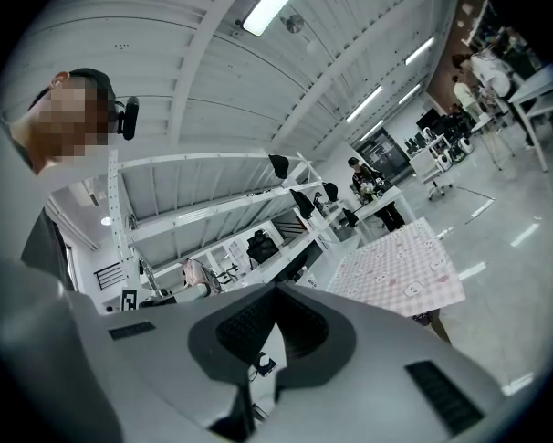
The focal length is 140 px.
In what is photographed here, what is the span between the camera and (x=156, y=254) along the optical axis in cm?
71.5

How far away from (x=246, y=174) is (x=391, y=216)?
2398 mm

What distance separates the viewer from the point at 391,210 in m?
1.925

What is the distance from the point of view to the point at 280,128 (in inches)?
92.65

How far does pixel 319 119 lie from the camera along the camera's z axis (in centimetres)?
266.7

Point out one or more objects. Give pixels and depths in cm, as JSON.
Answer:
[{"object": "cloth", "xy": [401, 266], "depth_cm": 53.3}]

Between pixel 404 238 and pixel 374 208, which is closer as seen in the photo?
pixel 404 238

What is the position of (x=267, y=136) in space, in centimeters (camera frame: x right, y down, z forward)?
(-17.2, -164.4, 241.9)

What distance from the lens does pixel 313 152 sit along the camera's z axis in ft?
12.887

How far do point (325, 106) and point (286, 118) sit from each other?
3.329 feet

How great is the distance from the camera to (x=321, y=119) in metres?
2.701

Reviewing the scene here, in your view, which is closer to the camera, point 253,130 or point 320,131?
point 253,130

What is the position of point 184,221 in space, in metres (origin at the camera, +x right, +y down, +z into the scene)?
(-0.416, 0.001, 0.563)

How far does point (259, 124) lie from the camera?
2.048 metres

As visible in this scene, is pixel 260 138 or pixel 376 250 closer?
pixel 376 250

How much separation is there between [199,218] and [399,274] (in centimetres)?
99.6

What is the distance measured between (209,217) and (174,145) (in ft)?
4.648

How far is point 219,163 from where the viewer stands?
0.985 metres
